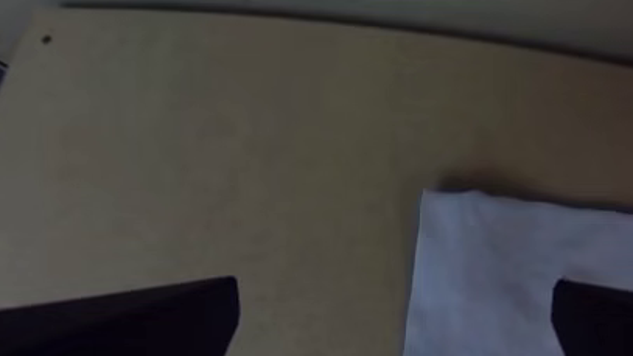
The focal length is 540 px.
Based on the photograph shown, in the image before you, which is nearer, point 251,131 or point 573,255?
point 573,255

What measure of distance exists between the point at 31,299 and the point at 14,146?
3.81 inches

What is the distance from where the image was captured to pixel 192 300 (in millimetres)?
89

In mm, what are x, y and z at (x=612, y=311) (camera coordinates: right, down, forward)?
(48, 23, 78)

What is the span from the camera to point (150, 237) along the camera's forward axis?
0.888 feet

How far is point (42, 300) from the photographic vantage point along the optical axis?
0.26 meters

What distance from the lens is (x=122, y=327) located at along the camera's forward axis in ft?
0.23

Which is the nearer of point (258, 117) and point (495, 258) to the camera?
point (495, 258)

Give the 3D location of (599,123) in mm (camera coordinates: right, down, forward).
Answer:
(168, -32, 289)

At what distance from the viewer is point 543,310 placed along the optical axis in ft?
0.80

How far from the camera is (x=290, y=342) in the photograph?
24.6 cm

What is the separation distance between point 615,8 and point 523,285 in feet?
0.56

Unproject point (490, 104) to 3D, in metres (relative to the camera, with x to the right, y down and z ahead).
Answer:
(0.097, -0.041, 0.290)

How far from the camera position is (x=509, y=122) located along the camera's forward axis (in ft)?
0.94

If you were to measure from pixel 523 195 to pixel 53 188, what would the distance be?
0.858ft

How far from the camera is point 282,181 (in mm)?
278

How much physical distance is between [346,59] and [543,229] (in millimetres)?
145

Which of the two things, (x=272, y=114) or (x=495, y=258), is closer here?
(x=495, y=258)

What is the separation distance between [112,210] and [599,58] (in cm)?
31.0

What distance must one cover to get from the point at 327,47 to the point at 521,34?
121 millimetres

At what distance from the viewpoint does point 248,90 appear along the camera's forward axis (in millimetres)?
300
